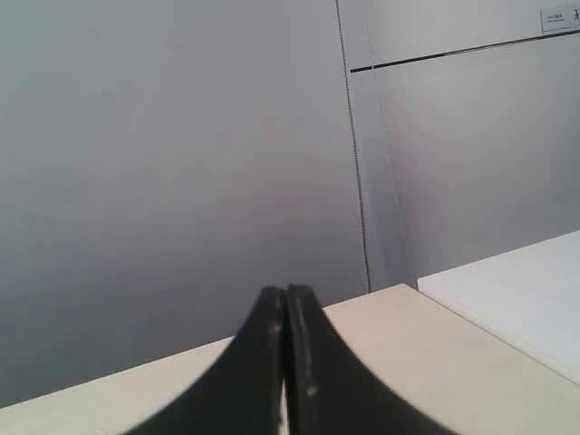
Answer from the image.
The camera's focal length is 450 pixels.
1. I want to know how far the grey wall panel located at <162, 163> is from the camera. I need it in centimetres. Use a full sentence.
The grey wall panel located at <162, 163> appears at a camera distance of 87.5 centimetres.
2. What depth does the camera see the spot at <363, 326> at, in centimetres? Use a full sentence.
Seen from the camera, the spot at <363, 326> lies at a depth of 63.7 centimetres.
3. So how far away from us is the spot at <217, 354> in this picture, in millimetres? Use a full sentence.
Along the camera's viewing axis, the spot at <217, 354> is 644 millimetres out.
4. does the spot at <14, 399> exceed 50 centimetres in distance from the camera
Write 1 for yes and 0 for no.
1
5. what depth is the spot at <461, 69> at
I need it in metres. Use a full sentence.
The camera sees the spot at <461, 69> at a depth of 1.002 metres.
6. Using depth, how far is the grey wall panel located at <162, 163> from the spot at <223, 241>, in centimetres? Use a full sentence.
Taking depth into account, the grey wall panel located at <162, 163> and the spot at <223, 241> are 20.1 centimetres apart.
